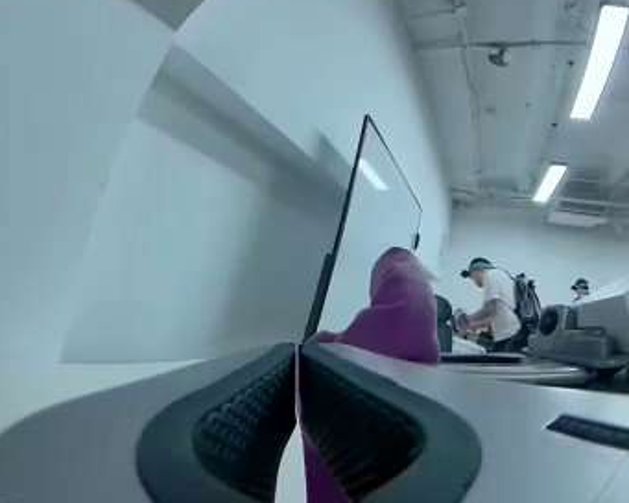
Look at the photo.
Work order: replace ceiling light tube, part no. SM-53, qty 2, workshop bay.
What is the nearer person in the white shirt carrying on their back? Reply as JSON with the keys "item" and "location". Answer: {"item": "backpack", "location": "on the person's back"}
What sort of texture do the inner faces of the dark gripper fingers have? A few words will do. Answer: Bumpy, grid-like texture
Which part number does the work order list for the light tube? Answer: The work order lists part number SM-53.
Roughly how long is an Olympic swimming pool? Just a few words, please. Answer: 50 metres long
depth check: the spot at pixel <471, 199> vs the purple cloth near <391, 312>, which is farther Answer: spot at pixel <471, 199>
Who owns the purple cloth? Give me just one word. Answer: Unknown
